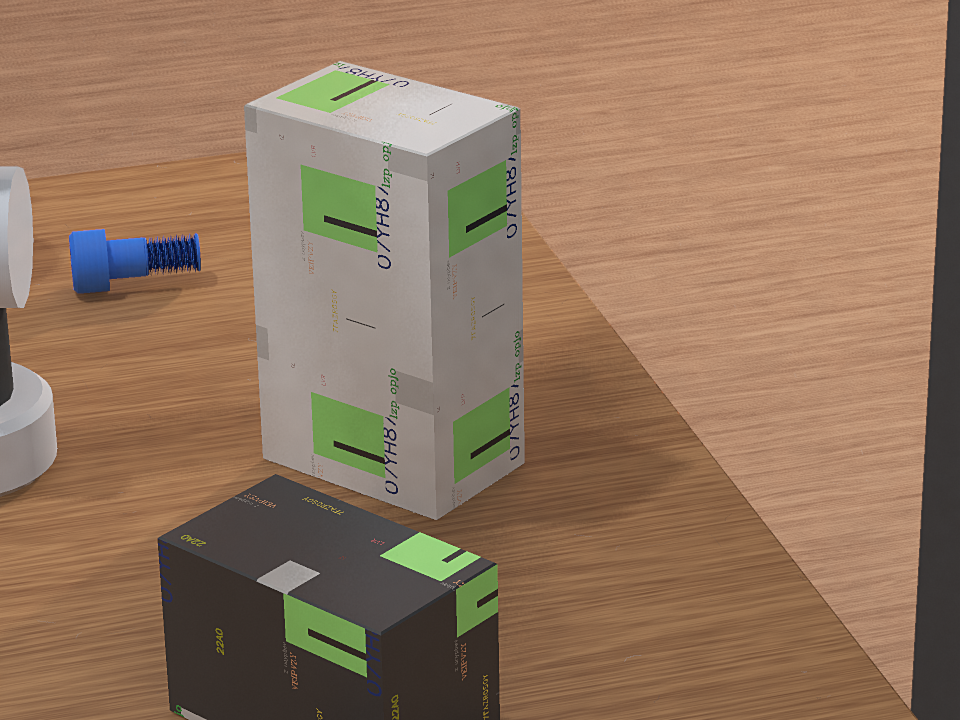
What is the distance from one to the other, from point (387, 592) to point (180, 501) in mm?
247

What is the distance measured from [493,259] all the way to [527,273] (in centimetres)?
24.5

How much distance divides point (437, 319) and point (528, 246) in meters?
0.302

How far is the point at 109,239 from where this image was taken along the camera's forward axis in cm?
159.3

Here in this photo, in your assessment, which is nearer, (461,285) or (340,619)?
(340,619)

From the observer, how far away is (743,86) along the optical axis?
11.354 feet

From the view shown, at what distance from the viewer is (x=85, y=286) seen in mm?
1521

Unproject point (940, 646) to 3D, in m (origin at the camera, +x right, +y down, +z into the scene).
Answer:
(0.291, 0.181, 1.947)

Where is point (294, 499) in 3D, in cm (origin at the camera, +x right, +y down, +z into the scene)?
(-7.1, 5.3, 117.7)

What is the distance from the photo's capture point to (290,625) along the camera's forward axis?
1.119 m

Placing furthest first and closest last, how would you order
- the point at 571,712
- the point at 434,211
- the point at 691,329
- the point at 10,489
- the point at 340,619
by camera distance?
1. the point at 691,329
2. the point at 10,489
3. the point at 434,211
4. the point at 571,712
5. the point at 340,619

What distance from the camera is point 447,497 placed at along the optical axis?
4.333 feet

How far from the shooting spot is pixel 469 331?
1302mm

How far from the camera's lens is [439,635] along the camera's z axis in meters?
1.116

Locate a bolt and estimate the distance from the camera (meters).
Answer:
(126, 258), 1.524 meters

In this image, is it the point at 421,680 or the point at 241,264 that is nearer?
the point at 421,680

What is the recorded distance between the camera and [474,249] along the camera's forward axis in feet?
4.228

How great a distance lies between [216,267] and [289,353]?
23.3cm
